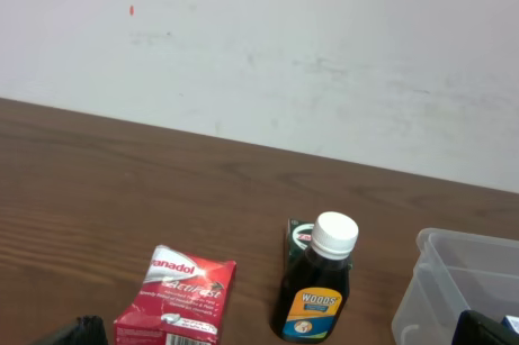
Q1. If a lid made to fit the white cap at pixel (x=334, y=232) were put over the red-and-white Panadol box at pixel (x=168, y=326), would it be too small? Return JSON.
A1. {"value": "yes"}

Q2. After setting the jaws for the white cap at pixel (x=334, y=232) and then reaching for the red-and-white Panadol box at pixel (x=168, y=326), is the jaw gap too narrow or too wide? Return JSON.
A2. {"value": "too narrow"}

